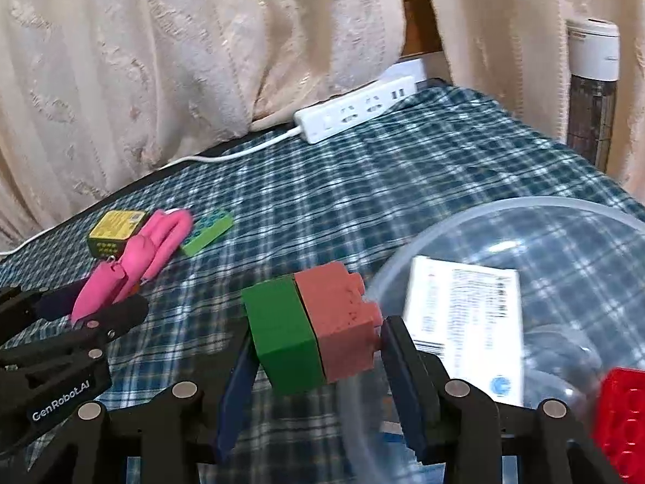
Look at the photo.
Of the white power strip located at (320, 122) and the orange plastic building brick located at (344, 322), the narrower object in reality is the orange plastic building brick.
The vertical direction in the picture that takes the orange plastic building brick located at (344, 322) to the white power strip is up.
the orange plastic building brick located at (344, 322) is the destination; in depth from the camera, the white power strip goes closer
